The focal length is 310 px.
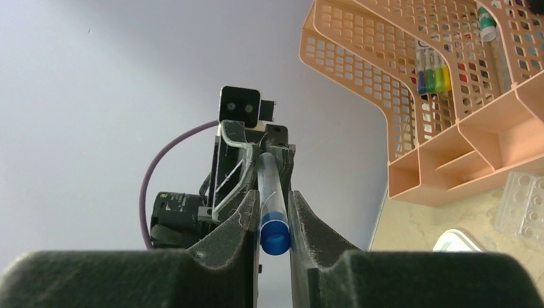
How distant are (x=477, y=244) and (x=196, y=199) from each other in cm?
39.2

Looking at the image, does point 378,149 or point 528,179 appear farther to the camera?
point 378,149

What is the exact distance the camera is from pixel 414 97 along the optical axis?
50.0 cm

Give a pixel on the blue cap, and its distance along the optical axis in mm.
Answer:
(275, 239), 109 mm

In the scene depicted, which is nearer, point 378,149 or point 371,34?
point 371,34

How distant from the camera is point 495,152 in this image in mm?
386

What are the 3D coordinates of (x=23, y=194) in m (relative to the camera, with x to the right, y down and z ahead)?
(-0.523, 0.085, 0.645)

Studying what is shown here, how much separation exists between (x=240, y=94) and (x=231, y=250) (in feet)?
0.861

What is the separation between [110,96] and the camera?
64.2cm

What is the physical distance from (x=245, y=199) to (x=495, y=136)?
1.344 ft

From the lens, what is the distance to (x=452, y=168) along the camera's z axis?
440 millimetres

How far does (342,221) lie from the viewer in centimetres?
74.5

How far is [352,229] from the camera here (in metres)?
0.751

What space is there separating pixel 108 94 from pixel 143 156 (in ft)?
0.476

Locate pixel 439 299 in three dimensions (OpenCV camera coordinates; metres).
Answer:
(0.018, 0.015, 0.031)

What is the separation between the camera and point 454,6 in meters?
0.488

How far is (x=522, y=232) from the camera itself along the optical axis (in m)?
0.364

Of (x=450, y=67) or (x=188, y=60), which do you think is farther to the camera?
(x=188, y=60)
